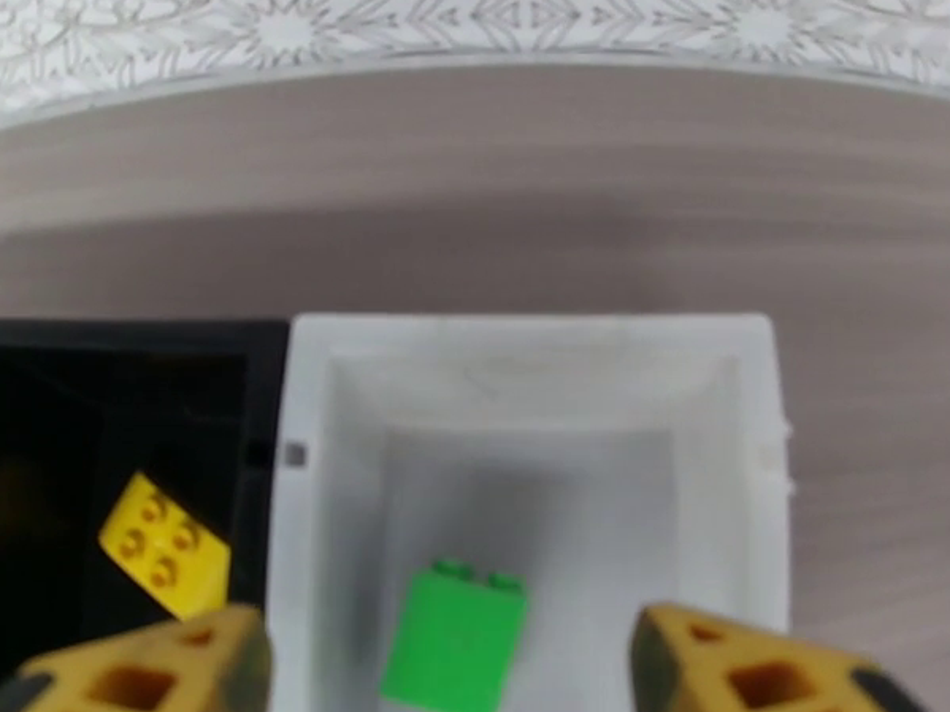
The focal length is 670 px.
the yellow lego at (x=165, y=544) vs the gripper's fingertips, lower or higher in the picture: Higher.
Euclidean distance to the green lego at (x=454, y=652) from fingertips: 0.082 metres.
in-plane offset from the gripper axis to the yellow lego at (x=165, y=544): Left: 0.102 metres, down: 0.077 metres.
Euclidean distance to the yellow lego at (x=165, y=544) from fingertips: 0.153 metres.
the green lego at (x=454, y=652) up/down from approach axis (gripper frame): Down: 0.070 metres.
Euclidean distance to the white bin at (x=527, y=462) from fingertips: 0.129 metres.
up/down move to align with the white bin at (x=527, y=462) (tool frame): Down: 0.059 metres.
